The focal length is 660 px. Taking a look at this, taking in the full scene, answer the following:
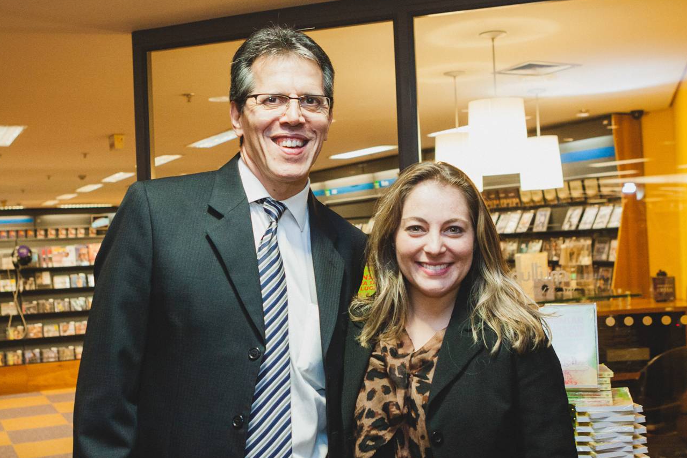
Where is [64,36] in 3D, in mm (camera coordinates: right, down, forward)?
(-1761, -1212, 4136)

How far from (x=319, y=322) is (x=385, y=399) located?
26cm

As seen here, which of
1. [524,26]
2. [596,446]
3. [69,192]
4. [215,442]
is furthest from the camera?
[69,192]

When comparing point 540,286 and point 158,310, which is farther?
point 540,286

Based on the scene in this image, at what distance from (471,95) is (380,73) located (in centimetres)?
54

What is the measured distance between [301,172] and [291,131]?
10 centimetres

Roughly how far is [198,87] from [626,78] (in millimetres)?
2662

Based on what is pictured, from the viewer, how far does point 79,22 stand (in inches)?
152

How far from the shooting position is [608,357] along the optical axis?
3.74 meters

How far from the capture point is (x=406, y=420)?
5.52 feet

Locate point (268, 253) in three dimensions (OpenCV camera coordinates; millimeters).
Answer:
(-191, 63, 1671)

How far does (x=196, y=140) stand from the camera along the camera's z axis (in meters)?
4.45

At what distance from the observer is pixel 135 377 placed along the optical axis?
1.53 m

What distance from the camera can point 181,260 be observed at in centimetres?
157

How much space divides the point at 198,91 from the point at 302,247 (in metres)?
2.67

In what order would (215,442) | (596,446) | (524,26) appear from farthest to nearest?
(524,26) > (596,446) > (215,442)

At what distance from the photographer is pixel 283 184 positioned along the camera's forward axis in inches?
67.5

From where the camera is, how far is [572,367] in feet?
8.24

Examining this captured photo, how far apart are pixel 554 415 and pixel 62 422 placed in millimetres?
7915

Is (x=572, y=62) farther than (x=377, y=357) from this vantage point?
Yes

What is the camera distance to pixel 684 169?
4.40 meters

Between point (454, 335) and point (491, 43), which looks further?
point (491, 43)

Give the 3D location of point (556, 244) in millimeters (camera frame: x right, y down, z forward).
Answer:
(1379, 98, 4299)
